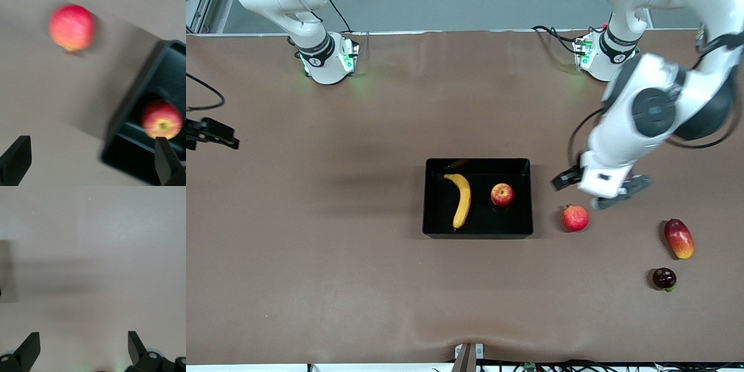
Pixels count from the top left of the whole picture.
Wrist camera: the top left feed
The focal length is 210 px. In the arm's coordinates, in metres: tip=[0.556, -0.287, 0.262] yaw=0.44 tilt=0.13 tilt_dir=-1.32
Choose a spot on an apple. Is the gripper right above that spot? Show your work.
Apple: at (161, 119)
Spot straight below the gripper: (104, 70)
Error right in the picture ≈ 0.103 m
Error up in the picture ≈ -0.074 m
Picture right, in the arm's axes = (cos(yaw), sin(yaw)) = (cos(0.44), sin(0.44)) = (0.905, 0.426)
Picture up, in the arm's axes = (-sin(yaw), cos(yaw)) = (-0.426, 0.905)
Move = error right × picture right + error up × picture up = 0.103 × (0.905, 0.426) + (-0.074) × (-0.426, 0.905) = (0.125, -0.023) m
Goal = tip + move = (0.556, -0.287) + (0.125, -0.023) = (0.681, -0.310) m
Length of the move = √(0.125² + (-0.023)²) = 0.127 m
Lined up (within 0.02 m)? 0.127 ≥ 0.02, so no
